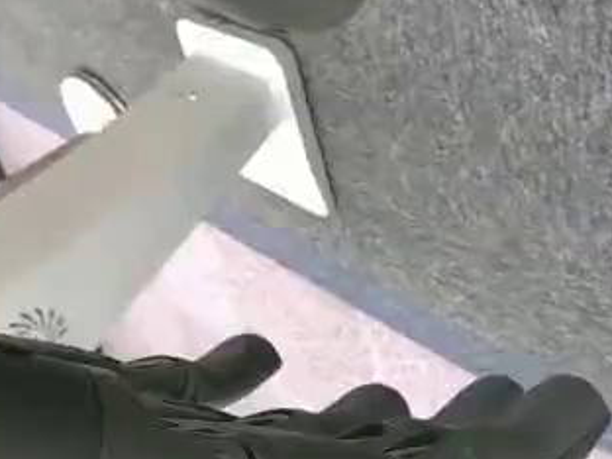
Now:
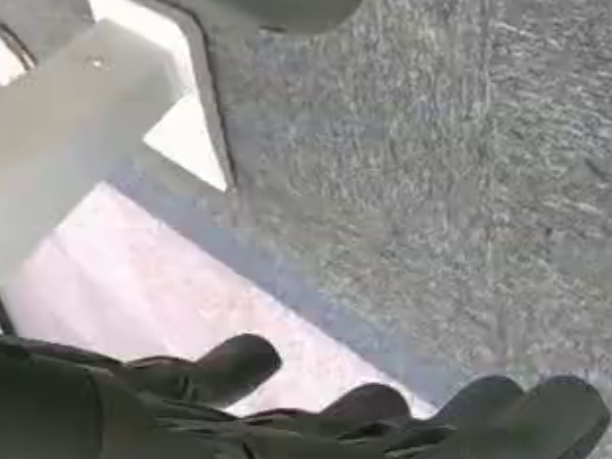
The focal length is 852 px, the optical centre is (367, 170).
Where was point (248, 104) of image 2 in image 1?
[347, 125]
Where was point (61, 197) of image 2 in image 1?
[157, 237]
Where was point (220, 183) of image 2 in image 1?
[320, 208]
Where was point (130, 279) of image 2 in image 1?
[230, 315]
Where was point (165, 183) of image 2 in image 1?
[263, 214]
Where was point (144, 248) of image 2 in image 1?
[243, 282]
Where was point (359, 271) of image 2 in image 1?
[473, 287]
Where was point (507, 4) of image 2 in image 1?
out of view
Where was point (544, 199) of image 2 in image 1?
out of view
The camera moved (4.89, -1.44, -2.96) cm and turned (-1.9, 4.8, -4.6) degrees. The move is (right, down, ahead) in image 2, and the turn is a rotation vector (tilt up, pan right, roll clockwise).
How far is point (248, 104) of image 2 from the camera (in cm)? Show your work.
In image 1: (347, 125)
Lens distortion: small
With the camera's turn undone = (347, 125) rotated by (1.9, -4.8, 4.6) degrees = (280, 92)
Parallax in x = 280 - 248 = 32 px
Pixels from centre = 280 - 367 = -87 px
Depth = (focal length * move right - pixels from centre * move ahead) / parallax = (852 * 4.89 - (-87) * (-2.96)) / 32 = (4166.28 - 257.52) / 32 = 3908.76 / 32 = 122.1 cm
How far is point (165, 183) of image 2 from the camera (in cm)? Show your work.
In image 1: (263, 214)
Lens distortion: small
With the camera's turn undone = (263, 214) rotated by (1.9, -4.8, 4.6) degrees = (188, 175)
Parallax in x = 188 - 165 = 23 px
Pixels from centre = 188 - 367 = -179 px
Depth = (focal length * move right - pixels from centre * move ahead) / parallax = (852 * 4.89 - (-179) * (-2.96)) / 23 = (4166.28 - 529.84) / 23 = 3636.44 / 23 = 158.1 cm
